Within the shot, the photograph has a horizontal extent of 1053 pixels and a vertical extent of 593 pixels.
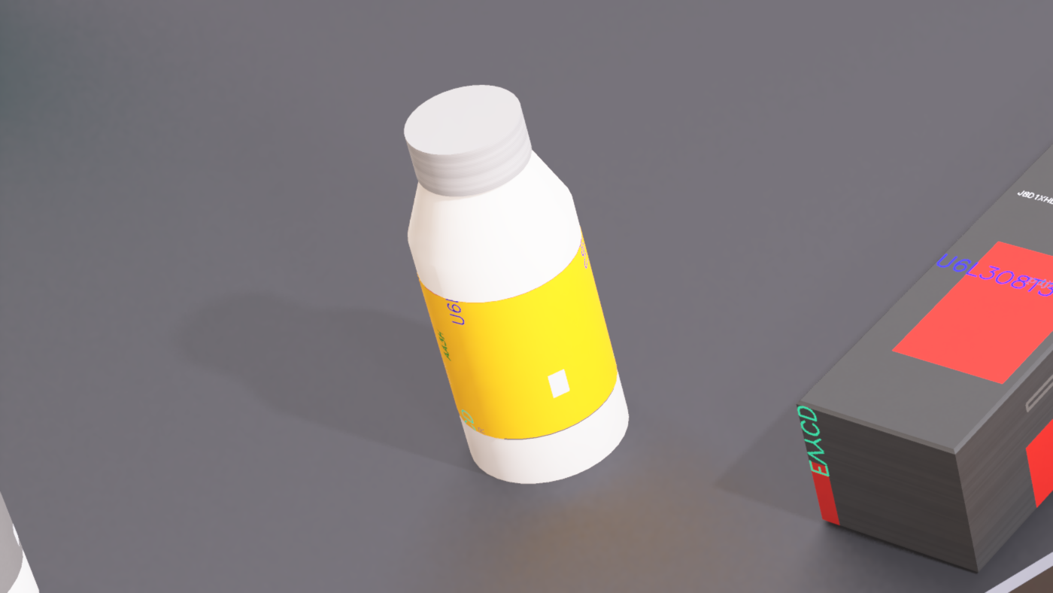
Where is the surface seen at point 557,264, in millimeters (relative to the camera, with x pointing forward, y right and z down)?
(939, 8, -8)

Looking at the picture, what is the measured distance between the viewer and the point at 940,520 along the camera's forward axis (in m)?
0.903

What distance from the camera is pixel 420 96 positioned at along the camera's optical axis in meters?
1.136

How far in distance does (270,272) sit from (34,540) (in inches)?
4.77

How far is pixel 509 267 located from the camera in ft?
3.057

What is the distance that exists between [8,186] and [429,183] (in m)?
0.256

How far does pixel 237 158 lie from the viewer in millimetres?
1131

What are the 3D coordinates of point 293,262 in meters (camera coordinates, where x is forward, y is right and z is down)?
(1.079, -0.068, -0.010)

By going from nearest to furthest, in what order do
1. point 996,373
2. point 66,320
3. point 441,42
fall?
point 996,373, point 66,320, point 441,42

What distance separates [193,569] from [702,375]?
145mm

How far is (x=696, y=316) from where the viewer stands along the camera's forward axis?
1.015 metres

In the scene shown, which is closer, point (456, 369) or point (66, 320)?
point (456, 369)

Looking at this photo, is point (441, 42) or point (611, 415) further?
point (441, 42)

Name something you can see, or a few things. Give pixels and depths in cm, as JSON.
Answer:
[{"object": "bottle", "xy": [510, 291], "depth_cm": 93.6}]

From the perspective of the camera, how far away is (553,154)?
1094 millimetres

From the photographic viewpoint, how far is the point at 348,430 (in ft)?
3.311

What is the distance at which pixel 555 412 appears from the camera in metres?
0.959

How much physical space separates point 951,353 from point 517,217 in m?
0.113
